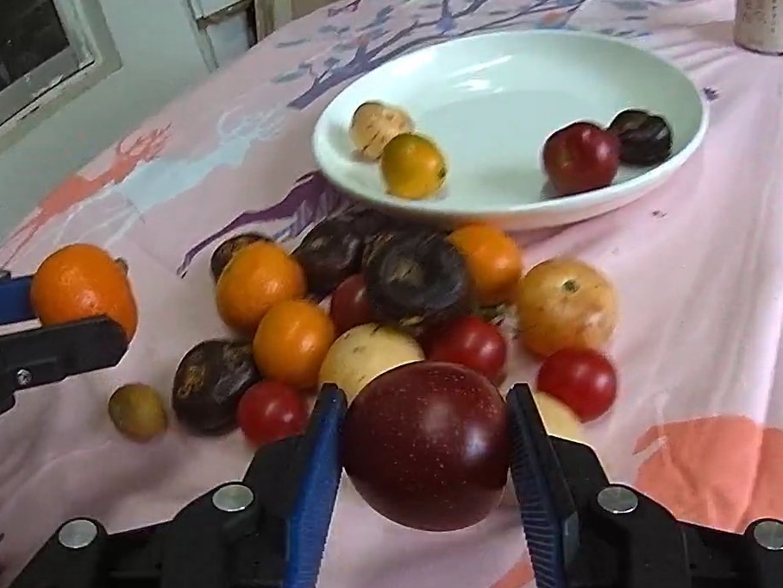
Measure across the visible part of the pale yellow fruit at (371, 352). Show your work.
Actual size ≈ 3.7 cm
Edge pixels: (321, 382), (403, 334)
Size in pixels = √((403 − 321)² + (382 − 334)²) = 95 px
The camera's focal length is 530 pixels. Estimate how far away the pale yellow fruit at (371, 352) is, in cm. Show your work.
Depth = focal length × actual size ÷ size in pixels = 530 × 3.7 ÷ 95 = 20.6 cm
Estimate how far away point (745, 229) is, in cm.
24.4
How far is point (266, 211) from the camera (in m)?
0.348
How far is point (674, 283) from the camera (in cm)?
22.9
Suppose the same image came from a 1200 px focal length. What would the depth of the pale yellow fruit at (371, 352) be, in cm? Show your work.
Depth = focal length × actual size ÷ size in pixels = 1200 × 3.7 ÷ 95 = 46.7 cm
